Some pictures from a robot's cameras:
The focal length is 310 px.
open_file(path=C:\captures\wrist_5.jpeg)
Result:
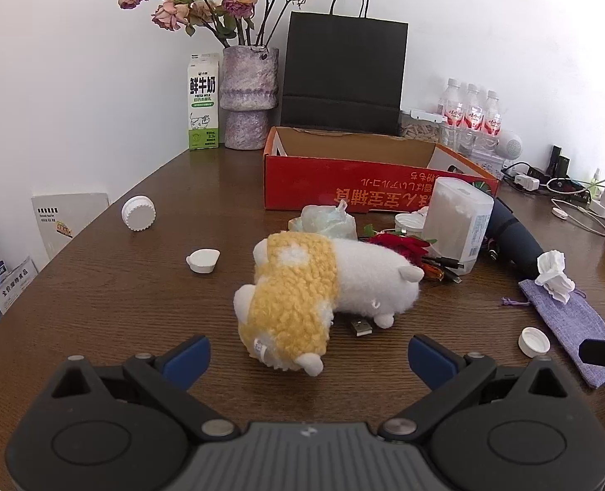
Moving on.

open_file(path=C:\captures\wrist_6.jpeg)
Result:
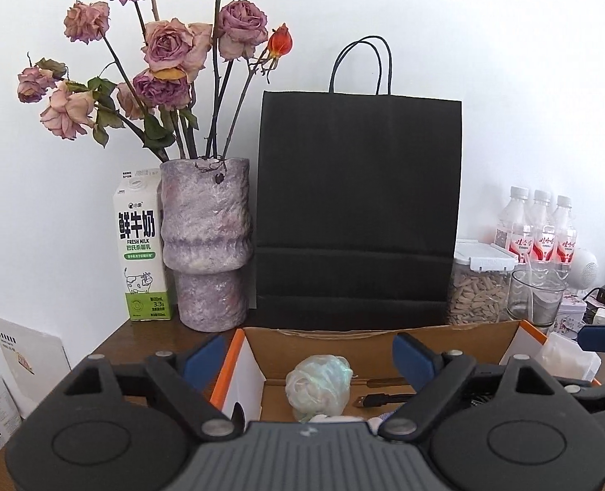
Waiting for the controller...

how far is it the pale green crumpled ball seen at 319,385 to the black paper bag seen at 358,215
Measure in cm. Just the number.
21.2
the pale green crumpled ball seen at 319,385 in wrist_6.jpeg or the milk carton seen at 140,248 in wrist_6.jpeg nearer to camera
pale green crumpled ball
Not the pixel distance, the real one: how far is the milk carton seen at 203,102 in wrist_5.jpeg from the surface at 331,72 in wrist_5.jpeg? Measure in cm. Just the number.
29.2
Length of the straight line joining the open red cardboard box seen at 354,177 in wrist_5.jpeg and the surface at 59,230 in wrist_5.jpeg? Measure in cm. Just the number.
113.1
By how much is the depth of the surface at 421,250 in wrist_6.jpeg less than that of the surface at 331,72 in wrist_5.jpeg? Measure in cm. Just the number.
21.4
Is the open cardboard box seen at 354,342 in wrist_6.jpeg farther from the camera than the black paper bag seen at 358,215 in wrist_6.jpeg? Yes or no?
no
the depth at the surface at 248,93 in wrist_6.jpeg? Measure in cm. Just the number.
44.2
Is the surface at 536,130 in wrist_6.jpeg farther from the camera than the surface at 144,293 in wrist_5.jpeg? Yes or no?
yes
